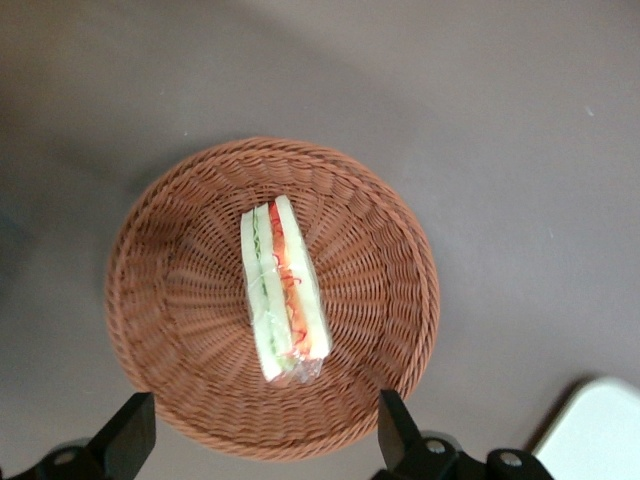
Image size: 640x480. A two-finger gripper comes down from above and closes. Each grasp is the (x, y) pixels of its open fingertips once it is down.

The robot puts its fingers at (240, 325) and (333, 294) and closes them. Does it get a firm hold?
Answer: Yes

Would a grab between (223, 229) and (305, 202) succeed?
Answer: No

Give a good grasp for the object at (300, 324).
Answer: [[234, 309], [326, 276]]

